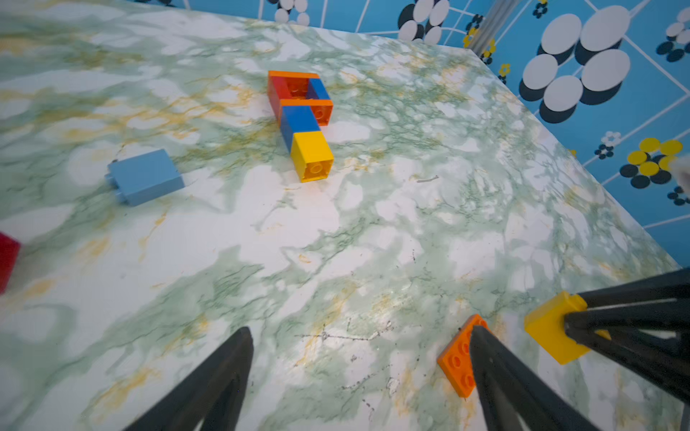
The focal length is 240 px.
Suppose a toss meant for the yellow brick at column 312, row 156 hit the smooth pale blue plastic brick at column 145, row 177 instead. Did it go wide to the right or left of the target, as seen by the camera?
left

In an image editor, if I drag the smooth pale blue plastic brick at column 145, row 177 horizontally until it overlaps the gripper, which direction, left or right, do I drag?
right

